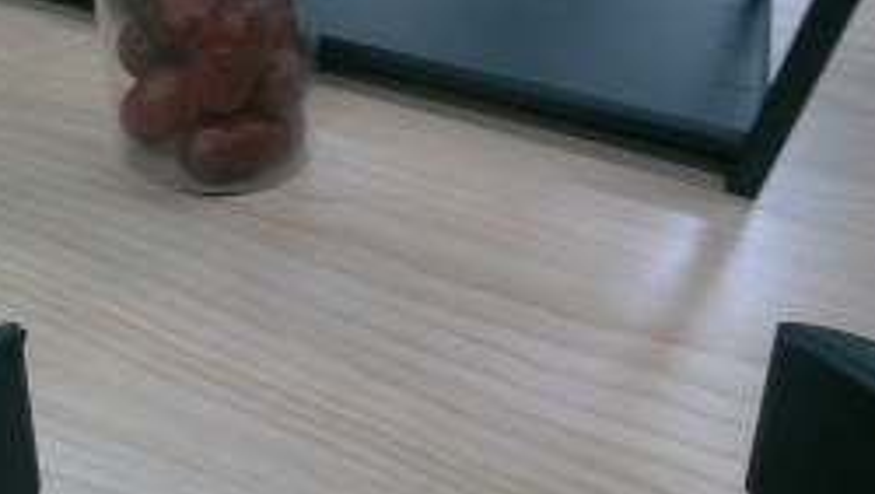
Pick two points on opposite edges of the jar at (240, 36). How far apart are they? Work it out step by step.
Physical size ≈ 6.1 cm
Edge pixels: (103, 36), (316, 36)
Size in pixels = 316 - 103 = 213 px
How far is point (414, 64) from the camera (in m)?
0.276
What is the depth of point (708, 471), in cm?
16.6
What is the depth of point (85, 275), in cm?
20.2
